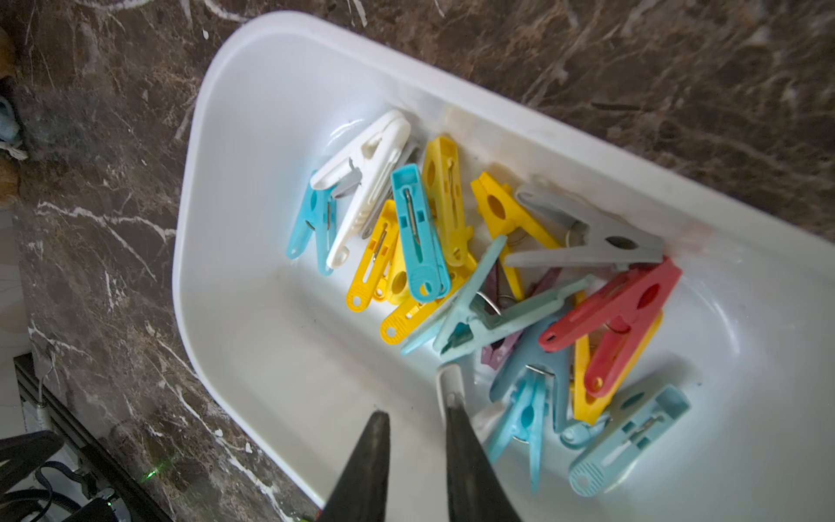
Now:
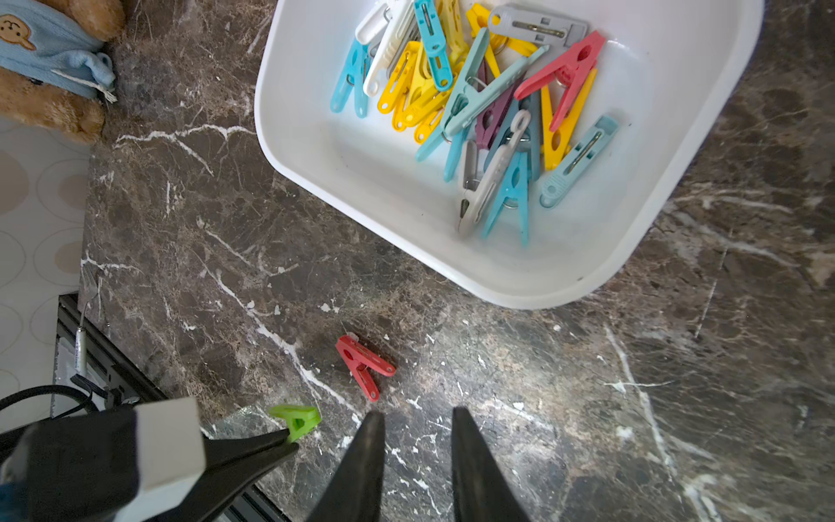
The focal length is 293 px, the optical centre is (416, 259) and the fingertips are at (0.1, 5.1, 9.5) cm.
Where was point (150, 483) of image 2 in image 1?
out of view
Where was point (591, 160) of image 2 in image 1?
[643, 448]
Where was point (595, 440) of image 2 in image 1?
out of view
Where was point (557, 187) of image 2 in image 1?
[591, 481]
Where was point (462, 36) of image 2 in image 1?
[465, 233]
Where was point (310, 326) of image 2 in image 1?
[286, 476]
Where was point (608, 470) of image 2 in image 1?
out of view
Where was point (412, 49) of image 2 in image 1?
[390, 218]
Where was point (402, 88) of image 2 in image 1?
[380, 272]
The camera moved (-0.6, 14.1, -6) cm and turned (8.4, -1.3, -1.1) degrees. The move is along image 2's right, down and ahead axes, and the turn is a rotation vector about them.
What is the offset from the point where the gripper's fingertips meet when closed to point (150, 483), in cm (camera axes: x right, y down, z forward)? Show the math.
Match in image 1: out of view, so can't triangulate
Estimated depth ≈ 9.8 cm
Right of the camera ≈ -9.0 cm
Down from the camera ≈ 7.0 cm
Offset = (right, down, depth) − fingertips = (-9.0, 7.0, 9.8) − (0.1, 5.1, 9.5) = (-9.1, 1.9, 0.3) cm
If I closed now, would that point be between the fingertips? no
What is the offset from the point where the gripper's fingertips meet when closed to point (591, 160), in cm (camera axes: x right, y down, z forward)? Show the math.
Match in image 1: (643, 448)
Lens distortion: small
Without the rotation = (643, 448) rotated by (-8.4, 1.3, 1.1) degrees = (678, 526)
Parallax in y = 526 − 160 = 366 px
Pixels from centre = 526 − 259 = 267 px
Depth = (focal length × move down − pixels from centre × move ahead) ÷ parallax = (293 × 14.1 − 267 × (-6)) ÷ 366 = (4131.3 − (-1602)) ÷ 366 = 5733.3 ÷ 366 = 15.7 cm
Right of the camera ≈ 9.4 cm
Down from the camera ≈ -4.9 cm
Offset = (right, down, depth) − fingertips = (9.4, -4.9, 15.7) − (0.1, 5.1, 9.5) = (9.3, -10.0, 6.2) cm
If I closed now, would that point be between the fingertips? no
